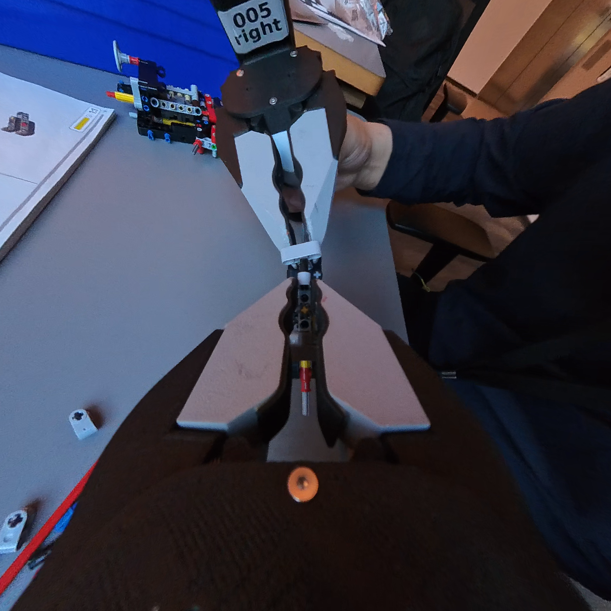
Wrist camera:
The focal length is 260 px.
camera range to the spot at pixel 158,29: 28.5 centimeters
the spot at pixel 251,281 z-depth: 23.4 centimeters
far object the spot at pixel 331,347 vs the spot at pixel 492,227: The spot at pixel 492,227
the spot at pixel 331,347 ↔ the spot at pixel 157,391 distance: 5.4 centimeters
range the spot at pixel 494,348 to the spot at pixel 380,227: 19.9 centimeters
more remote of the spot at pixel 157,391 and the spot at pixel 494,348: The spot at pixel 494,348
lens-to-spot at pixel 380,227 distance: 35.4 centimeters
